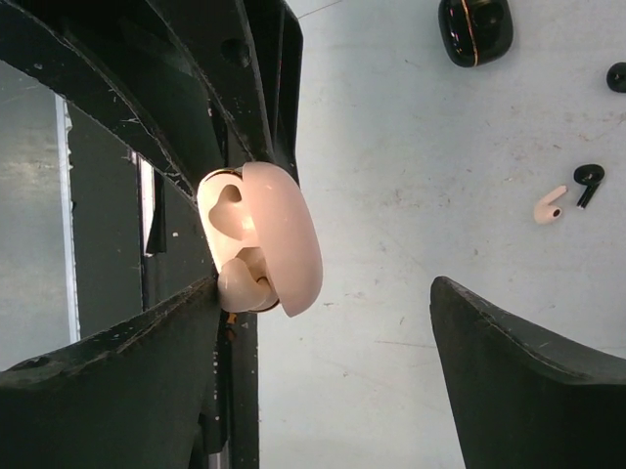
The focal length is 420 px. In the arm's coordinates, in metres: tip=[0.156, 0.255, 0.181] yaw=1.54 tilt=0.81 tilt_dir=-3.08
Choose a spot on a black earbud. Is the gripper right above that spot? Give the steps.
Black earbud: pixel (619, 73)
Where the gripper would land: (323, 285)
Gap right in the picture ≈ 0.183 m
Gap up in the picture ≈ 0.113 m
Picture right, in the arm's axes = (cos(yaw), sin(yaw)) = (cos(1.54), sin(1.54)) = (0.031, 1.000)
Picture up, in the arm's axes = (-sin(yaw), cos(yaw)) = (-1.000, 0.031)
Move = gap right × picture right + gap up × picture up = 0.183 × (0.031, 1.000) + 0.113 × (-1.000, 0.031) = (-0.107, 0.187) m
Goal = tip + move = (0.156, 0.255) + (-0.107, 0.187) = (0.049, 0.442) m
Distance to move = √((-0.107)² + 0.187²) = 0.215 m
Lined up (within 0.02 m)? 0.215 ≥ 0.02, so no
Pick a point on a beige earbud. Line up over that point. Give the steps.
Beige earbud: pixel (548, 212)
Where the gripper would land: (323, 285)
Gap right in the picture ≈ 0.142 m
Gap up in the picture ≈ 0.019 m
Picture right, in the arm's axes = (cos(yaw), sin(yaw)) = (cos(1.54), sin(1.54)) = (0.031, 1.000)
Picture up, in the arm's axes = (-sin(yaw), cos(yaw)) = (-1.000, 0.031)
Move = gap right × picture right + gap up × picture up = 0.142 × (0.031, 1.000) + 0.019 × (-1.000, 0.031) = (-0.015, 0.143) m
Goal = tip + move = (0.156, 0.255) + (-0.015, 0.143) = (0.141, 0.398) m
Distance to move = √((-0.015)² + 0.143²) = 0.144 m
Lined up to begin with (within 0.02 m)? 0.144 ≥ 0.02, so no
